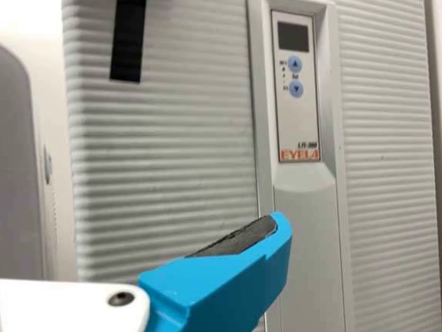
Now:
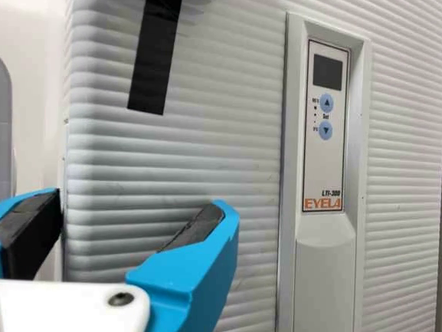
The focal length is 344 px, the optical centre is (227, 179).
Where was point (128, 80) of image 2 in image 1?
[110, 57]
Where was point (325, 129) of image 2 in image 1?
[296, 87]
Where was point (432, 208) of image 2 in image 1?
[423, 158]
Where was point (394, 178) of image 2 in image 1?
[373, 129]
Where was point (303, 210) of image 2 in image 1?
[280, 161]
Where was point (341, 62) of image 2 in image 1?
[306, 26]
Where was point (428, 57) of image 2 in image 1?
[401, 12]
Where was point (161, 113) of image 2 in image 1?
[138, 80]
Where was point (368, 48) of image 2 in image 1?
[333, 11]
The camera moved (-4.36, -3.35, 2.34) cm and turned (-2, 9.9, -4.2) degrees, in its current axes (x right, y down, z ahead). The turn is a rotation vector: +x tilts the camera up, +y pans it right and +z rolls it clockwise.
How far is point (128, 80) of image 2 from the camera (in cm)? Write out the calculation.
In image 1: (110, 57)
Lens distortion: small
Corrected for the turn = (110, 57) rotated by (2, -9.9, 4.2) degrees = (48, 22)
Shift in x = 48 - 128 = -80 px
Pixels from centre = 48 - 227 = -179 px
Depth = (focal length × move right - pixels from centre × move ahead) / shift = (344 × (-4.36) - (-179) × 2.34) / (-80) = (-1499.84 - (-418.86)) / (-80) = -1080.98 / (-80) = 13.5 cm
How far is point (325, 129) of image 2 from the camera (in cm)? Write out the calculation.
In image 1: (296, 87)
Lens distortion: small
Corrected for the turn = (296, 87) rotated by (2, -9.9, 4.2) degrees = (243, 79)
Shift in x = 243 - 325 = -82 px
Pixels from centre = 243 - 227 = 16 px
Depth = (focal length × move right - pixels from centre × move ahead) / shift = (344 × (-4.36) - 16 × 2.34) / (-82) = (-1499.84 - 37.44) / (-82) = -1537.28 / (-82) = 18.7 cm
